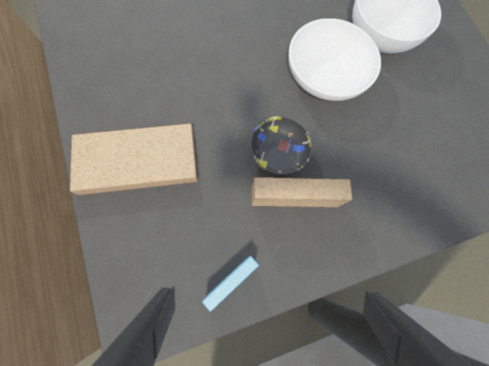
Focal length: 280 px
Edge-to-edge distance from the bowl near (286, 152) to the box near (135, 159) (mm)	84 millimetres
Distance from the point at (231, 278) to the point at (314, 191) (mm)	155 millimetres
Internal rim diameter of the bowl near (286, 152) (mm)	90 millimetres
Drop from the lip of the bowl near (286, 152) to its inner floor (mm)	25 millimetres
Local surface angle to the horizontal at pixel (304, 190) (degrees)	0 degrees
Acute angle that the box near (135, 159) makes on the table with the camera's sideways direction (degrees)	8 degrees
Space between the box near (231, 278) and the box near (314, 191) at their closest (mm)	74 millimetres
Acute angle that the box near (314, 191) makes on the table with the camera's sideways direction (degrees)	0 degrees
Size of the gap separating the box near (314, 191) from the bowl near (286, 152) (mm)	14 millimetres
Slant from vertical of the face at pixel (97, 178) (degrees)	90 degrees
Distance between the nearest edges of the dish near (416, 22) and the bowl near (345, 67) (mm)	6 millimetres
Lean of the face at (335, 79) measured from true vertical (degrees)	90 degrees
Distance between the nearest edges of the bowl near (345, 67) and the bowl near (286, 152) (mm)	54 millimetres
